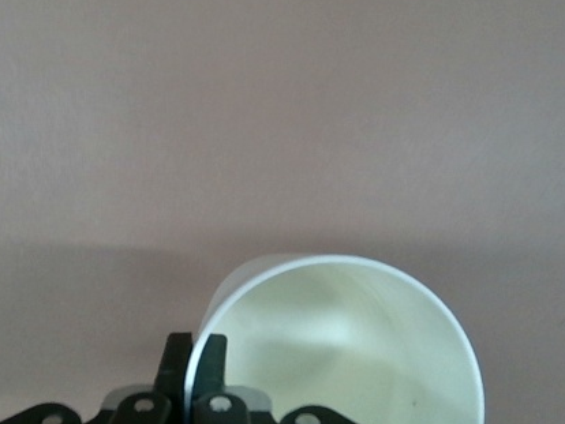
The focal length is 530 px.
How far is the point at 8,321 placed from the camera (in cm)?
26.2

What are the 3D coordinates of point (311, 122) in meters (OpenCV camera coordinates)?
(0.016, -0.050, 0.292)

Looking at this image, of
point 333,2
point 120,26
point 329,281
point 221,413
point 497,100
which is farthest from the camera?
point 497,100

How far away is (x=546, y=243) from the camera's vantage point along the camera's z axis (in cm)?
32.3

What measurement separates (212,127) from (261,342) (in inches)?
4.74

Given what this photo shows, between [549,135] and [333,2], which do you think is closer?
[333,2]

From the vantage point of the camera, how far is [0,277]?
0.260m

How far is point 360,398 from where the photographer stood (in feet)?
0.674

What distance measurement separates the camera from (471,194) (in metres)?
0.313

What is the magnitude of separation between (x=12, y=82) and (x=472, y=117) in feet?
0.833

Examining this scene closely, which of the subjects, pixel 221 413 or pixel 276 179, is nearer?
pixel 221 413

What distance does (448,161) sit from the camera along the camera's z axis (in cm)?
30.9

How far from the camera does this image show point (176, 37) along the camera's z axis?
0.275 metres

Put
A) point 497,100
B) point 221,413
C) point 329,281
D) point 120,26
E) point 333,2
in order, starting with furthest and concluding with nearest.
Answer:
point 497,100 → point 333,2 → point 120,26 → point 329,281 → point 221,413

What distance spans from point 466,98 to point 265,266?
0.197 meters

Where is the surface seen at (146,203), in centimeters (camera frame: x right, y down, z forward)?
(-7.2, -0.4, 27.5)

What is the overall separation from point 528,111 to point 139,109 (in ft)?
0.730

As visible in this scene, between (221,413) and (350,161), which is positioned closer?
(221,413)

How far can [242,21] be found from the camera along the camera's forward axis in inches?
11.12

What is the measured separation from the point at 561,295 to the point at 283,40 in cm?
21.8

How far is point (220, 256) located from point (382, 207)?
0.310 feet

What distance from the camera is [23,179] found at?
0.261 m

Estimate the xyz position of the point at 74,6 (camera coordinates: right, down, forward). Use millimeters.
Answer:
(-110, -109, 264)
